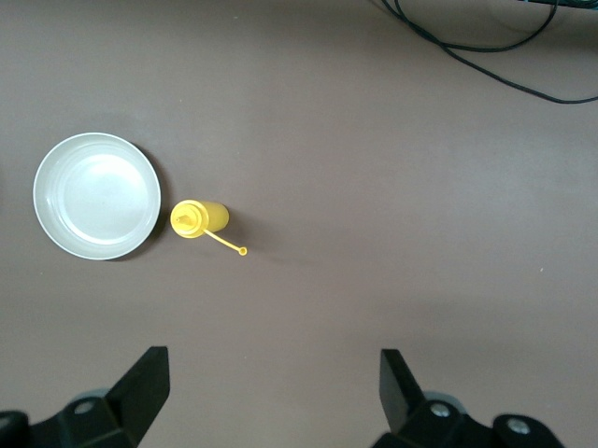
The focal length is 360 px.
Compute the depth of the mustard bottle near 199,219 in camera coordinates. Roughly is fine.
440 mm
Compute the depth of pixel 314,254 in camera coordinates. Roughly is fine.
591 mm
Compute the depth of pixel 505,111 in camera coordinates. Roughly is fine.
582 mm
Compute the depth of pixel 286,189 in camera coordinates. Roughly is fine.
585 mm
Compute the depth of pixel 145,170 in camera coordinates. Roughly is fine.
566 mm
